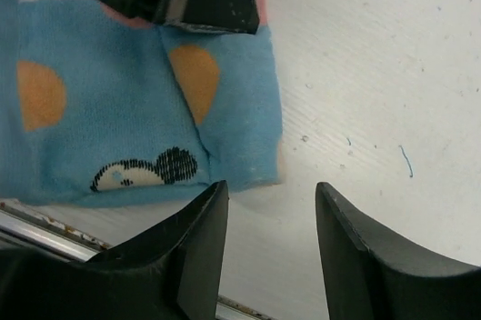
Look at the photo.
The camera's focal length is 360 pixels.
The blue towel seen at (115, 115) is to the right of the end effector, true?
No.
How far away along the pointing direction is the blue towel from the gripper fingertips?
6.1 centimetres.
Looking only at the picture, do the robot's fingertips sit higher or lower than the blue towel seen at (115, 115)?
Lower.
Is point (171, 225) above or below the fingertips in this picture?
Below.
